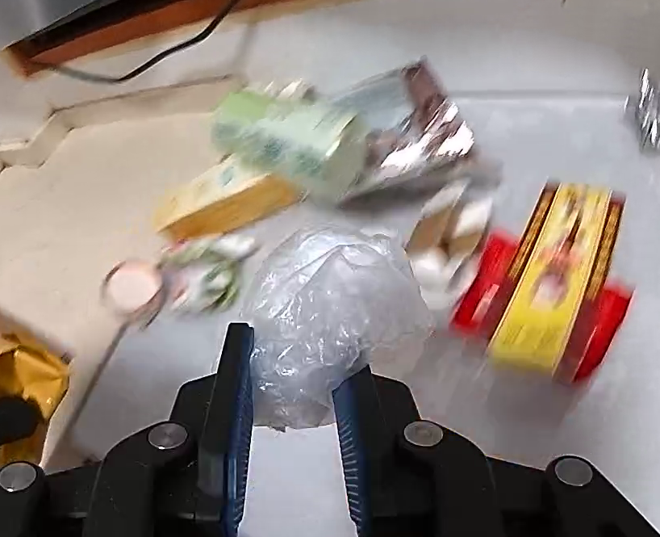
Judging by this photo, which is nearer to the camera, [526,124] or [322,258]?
[322,258]

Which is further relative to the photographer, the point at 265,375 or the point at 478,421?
the point at 478,421

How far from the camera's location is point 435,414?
266 millimetres

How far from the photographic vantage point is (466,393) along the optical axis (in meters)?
0.266

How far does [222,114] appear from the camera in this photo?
33.7 centimetres

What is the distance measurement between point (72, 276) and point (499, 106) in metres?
0.438

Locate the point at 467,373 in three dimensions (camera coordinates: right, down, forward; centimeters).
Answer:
(7.8, 6.0, 27.2)

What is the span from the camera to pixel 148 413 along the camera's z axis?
331mm

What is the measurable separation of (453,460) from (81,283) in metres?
0.457

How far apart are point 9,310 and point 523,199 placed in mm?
519

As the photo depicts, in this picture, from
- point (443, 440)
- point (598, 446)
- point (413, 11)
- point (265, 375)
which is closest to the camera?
point (443, 440)

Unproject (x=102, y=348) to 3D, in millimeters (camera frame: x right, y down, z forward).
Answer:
(-188, 70, 383)

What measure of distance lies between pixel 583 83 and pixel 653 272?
6.73 inches

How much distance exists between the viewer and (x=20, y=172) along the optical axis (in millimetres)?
684

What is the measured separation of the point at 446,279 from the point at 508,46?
0.208 meters

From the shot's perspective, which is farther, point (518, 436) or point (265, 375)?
point (518, 436)

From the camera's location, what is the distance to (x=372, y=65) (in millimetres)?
414

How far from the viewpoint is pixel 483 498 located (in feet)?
0.215

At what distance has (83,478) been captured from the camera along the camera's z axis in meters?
0.068

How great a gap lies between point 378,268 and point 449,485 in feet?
0.203

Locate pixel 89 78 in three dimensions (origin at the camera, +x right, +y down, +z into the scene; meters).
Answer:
(-0.314, -0.246, 0.564)

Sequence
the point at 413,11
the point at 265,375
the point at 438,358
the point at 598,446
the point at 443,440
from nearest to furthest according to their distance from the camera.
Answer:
1. the point at 443,440
2. the point at 265,375
3. the point at 598,446
4. the point at 438,358
5. the point at 413,11

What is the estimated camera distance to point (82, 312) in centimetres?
42.0
